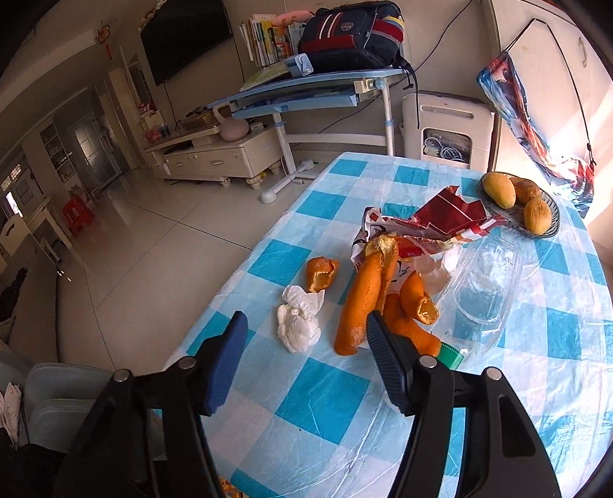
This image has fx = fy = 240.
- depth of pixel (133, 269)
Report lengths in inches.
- 43.3 inches.
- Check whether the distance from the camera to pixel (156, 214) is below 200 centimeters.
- Yes.
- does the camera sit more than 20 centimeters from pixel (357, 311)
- No.
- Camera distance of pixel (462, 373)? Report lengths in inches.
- 2.6 inches.
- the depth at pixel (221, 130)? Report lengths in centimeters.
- 115.1 centimeters.
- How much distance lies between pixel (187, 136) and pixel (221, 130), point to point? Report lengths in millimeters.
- 409 millimeters.
